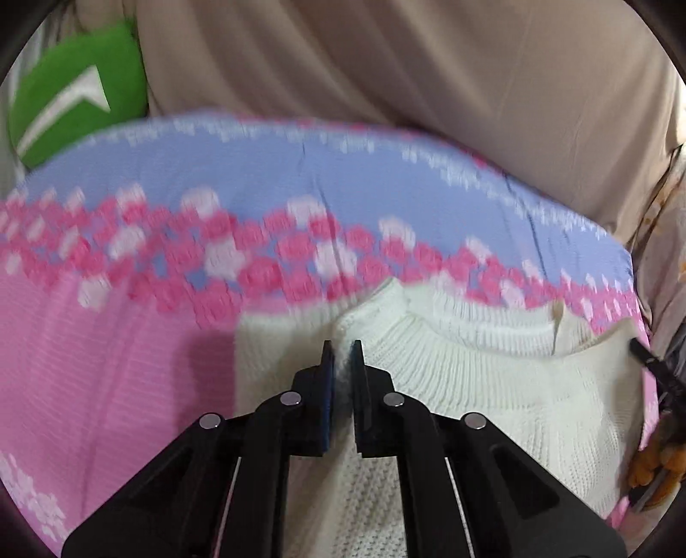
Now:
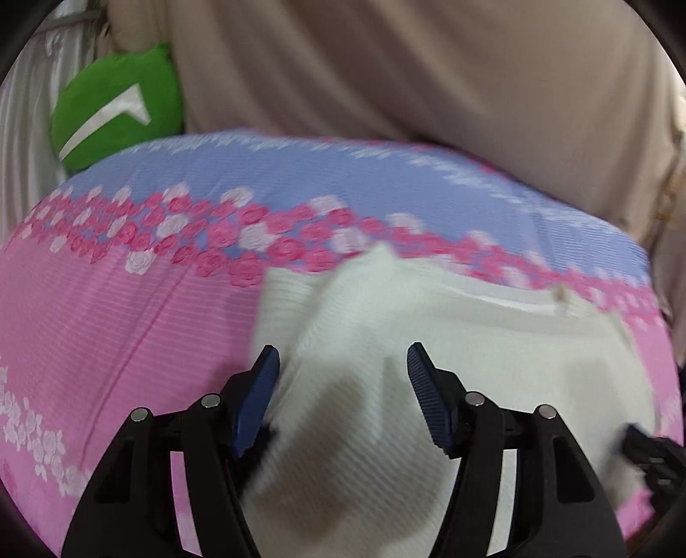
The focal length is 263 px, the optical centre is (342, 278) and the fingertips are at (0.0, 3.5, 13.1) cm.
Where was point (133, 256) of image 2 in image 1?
[86, 285]
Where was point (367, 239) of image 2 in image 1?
[352, 256]
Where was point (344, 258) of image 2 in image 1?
[327, 284]
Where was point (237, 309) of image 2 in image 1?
[207, 361]
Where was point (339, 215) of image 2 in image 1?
[318, 224]
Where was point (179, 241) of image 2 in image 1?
[135, 264]
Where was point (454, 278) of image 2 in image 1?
[454, 306]
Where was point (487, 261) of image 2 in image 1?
[483, 277]
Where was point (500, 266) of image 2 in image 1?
[496, 282]
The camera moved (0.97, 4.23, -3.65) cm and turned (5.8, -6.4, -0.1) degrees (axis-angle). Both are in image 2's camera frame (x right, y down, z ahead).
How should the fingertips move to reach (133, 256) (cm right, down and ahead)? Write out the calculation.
Match in image 1: (86, 285)
Lens distortion: too large to triangulate
Depth by eye ≈ 20.1 cm
Right of the camera ≈ -20.8 cm
Down from the camera ≈ -2.2 cm
From the fingertips = (right, down, depth) - fingertips = (-20.8, -2.2, 20.1) - (0.0, 3.5, 13.1) = (-20.8, -5.7, 7.0) cm
Between the fingers? no
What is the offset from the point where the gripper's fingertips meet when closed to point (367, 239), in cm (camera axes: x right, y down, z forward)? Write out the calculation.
Match in image 1: (352, 256)
Lens distortion: small
Without the rotation = (352, 256) rotated by (-5.8, 6.4, 0.1) degrees = (382, 283)
Disparity in y = 283 - 239 = 44 px
Pixels from centre = 283 - 278 = 5 px
Depth = (focal length × move down - pixels from centre × move ahead) / disparity = (263 × 4.23 - 5 × (-3.65)) / 44 = (1112.49 - (-18.25)) / 44 = 1130.74 / 44 = 25.7 cm
Right of the camera = (x - centre x) × depth / focal length = (367 - 342) × 25.7 / 263 = 2.4 cm
Down from the camera = (y - centre y) × depth / focal length = (239 - 278) × 25.7 / 263 = -3.8 cm
From the fingertips = (right, down, depth) - fingertips = (2.4, -3.8, 25.7) - (0.0, 3.5, 13.1) = (2.4, -7.3, 12.6) cm
Between the fingers? no
